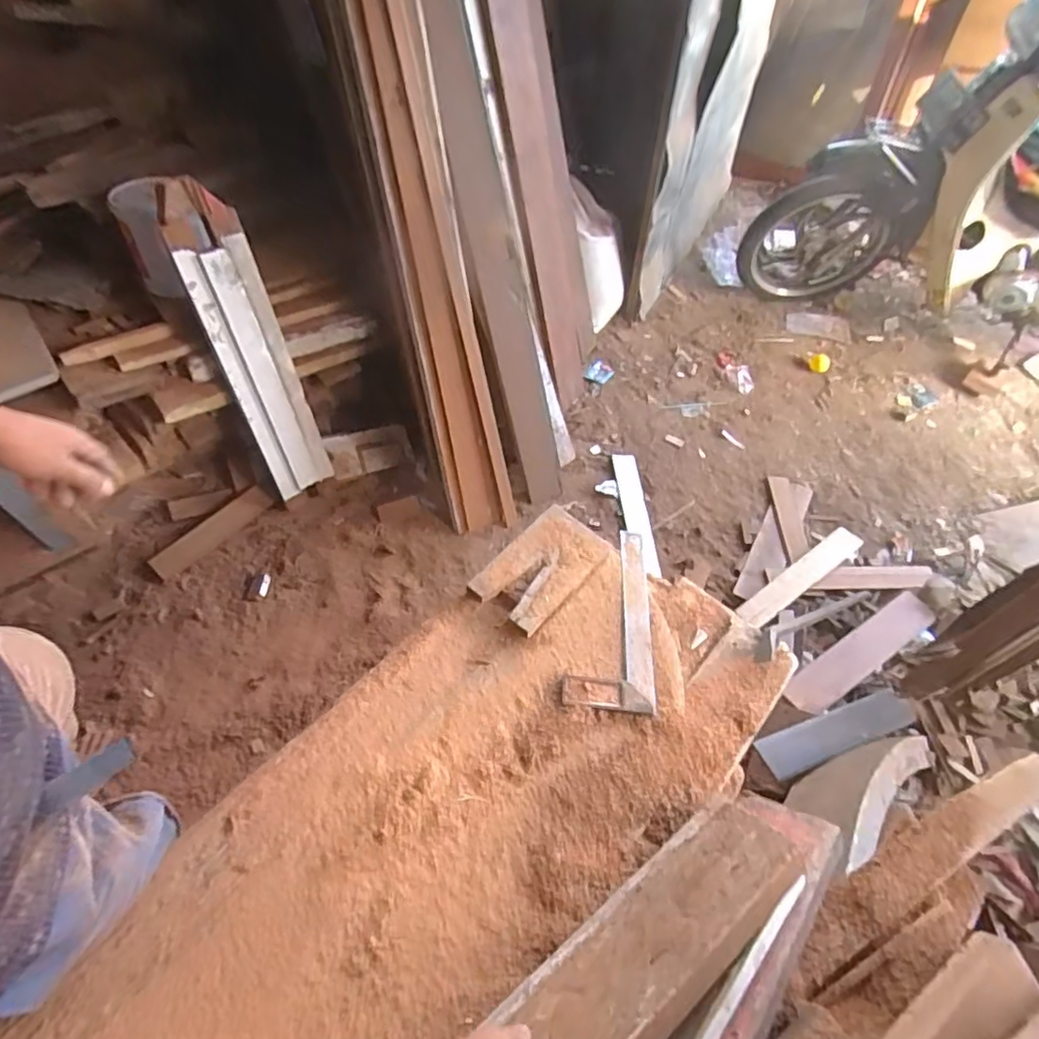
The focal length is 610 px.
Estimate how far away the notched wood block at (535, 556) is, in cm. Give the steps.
Edges: (482, 602), (570, 514)
Real size ≈ 18.3 cm
Apparent size = sqrt((570 - 482)^2 + (602 - 514)^2) = 124 px
Distance from the camera = focal length * real size / apparent size = 610 * 18.3 / 124 = 90.0 cm
